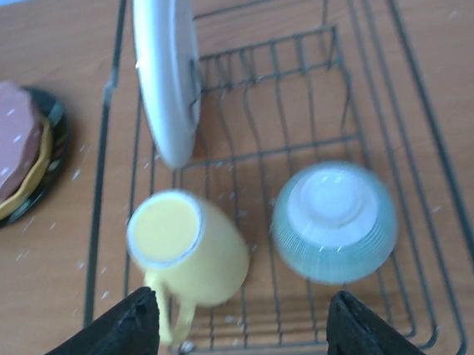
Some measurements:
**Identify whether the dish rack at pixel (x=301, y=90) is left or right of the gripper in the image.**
right

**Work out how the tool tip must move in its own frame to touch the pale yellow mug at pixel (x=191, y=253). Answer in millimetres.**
34 to the left; 61 down; 99 forward

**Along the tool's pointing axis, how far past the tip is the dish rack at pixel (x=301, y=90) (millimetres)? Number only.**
330

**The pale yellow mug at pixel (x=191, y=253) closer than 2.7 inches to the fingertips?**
no

